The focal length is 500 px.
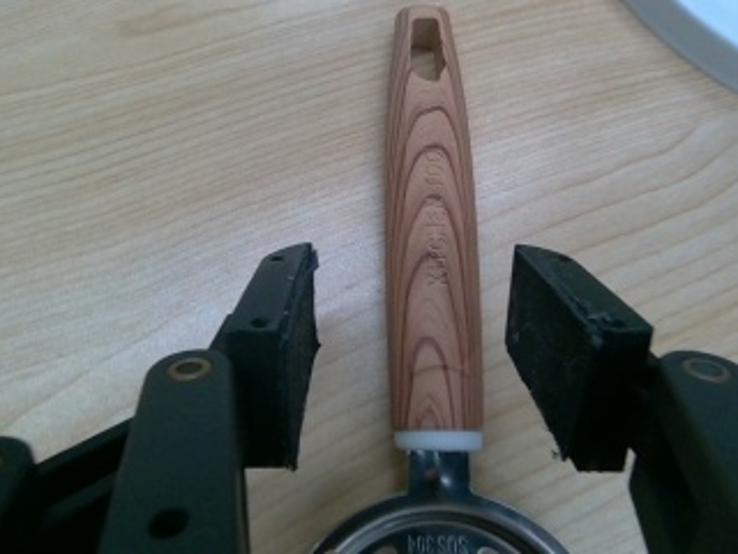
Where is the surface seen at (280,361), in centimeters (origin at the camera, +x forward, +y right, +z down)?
(7.4, -1.3, 1.2)

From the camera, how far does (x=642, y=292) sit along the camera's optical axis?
0.139 meters

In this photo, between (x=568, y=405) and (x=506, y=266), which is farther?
(x=506, y=266)

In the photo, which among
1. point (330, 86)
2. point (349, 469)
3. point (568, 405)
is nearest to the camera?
point (568, 405)

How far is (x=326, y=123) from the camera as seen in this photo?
147mm

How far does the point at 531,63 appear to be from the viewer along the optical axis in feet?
0.508

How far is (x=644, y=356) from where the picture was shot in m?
0.071

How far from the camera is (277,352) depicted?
7.4 cm

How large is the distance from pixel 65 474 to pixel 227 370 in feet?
0.077

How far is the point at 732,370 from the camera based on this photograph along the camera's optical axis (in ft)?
0.218

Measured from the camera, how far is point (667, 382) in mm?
65

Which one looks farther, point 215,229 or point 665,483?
point 215,229

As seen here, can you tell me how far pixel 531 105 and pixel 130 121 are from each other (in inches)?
4.72

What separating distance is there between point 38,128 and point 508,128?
0.139 meters

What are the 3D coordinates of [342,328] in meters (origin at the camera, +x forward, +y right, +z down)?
(0.134, -0.007, 0.014)

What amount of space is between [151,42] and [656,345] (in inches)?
6.75

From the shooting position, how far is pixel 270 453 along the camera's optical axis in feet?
0.257

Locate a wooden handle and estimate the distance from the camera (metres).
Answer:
[430, 220], 0.122 metres
